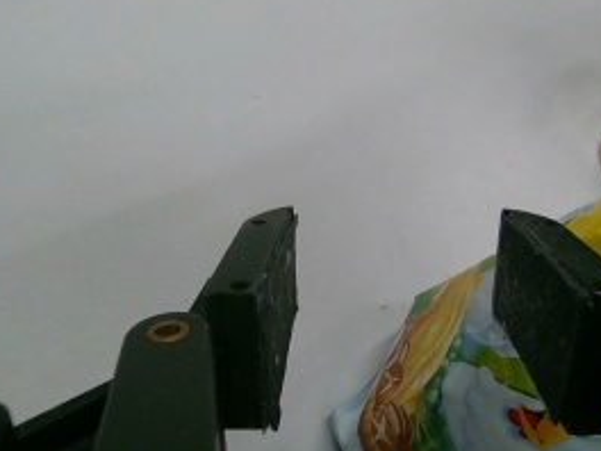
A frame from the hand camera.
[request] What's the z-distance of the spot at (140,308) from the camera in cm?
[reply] 16.7cm.
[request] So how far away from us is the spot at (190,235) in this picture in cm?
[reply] 18.5cm.
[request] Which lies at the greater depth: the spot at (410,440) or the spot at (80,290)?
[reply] The spot at (80,290).
